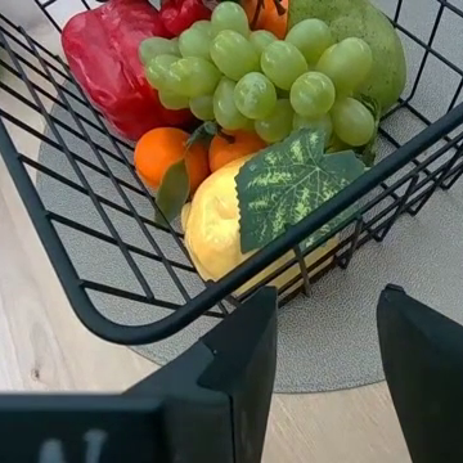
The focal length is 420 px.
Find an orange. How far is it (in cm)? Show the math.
Pixel: (160, 147)
Opposite edges: (133, 153), (207, 166)
Span in pixels = √((207 − 133)² + (166 − 153)²) = 75 px
Physical span ≈ 4.1 cm
Depth = focal length × physical span / span in pixels = 420 × 4.1 / 75 = 23.0 cm
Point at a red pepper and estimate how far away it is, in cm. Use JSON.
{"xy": [106, 31], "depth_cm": 23.9}
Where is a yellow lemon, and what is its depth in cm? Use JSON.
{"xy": [211, 211], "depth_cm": 17.6}
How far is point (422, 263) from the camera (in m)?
0.227
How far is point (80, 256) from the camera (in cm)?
26.5
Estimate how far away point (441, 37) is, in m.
0.285
